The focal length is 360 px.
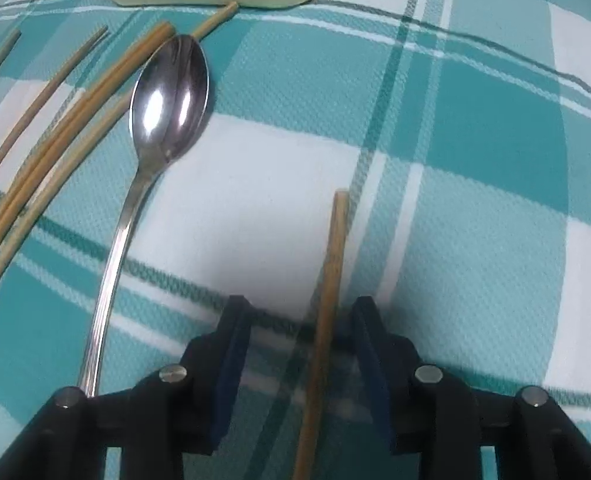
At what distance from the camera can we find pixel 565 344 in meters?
0.113

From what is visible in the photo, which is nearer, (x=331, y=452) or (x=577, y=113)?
(x=331, y=452)

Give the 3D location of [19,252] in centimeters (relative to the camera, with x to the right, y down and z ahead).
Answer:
(-13.9, 0.9, 14.2)

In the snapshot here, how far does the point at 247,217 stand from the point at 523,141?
0.132m

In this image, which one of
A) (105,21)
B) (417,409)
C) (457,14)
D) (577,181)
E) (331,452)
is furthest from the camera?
(105,21)

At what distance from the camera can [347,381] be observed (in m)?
0.120

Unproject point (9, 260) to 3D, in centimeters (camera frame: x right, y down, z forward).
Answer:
(-14.5, 1.4, 14.0)

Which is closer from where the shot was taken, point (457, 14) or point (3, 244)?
point (3, 244)

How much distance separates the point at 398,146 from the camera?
14.5 cm

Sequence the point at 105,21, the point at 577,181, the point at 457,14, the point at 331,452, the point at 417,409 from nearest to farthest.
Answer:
the point at 417,409, the point at 331,452, the point at 577,181, the point at 457,14, the point at 105,21

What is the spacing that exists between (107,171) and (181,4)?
12.2cm

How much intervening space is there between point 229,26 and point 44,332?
0.608 feet

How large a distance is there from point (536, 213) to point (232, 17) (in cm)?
19.1

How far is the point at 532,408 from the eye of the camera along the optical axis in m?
0.065

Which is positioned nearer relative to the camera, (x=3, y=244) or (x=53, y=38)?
(x=3, y=244)

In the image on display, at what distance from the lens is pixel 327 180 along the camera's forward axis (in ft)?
0.469

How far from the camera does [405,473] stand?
0.107 metres

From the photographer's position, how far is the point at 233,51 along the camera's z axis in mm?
168

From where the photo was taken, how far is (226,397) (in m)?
0.083

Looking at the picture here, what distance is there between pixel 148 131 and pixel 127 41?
9.2cm

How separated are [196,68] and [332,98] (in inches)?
2.49

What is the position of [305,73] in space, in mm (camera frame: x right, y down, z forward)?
(5, -80, 161)

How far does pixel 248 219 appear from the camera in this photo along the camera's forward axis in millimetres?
140
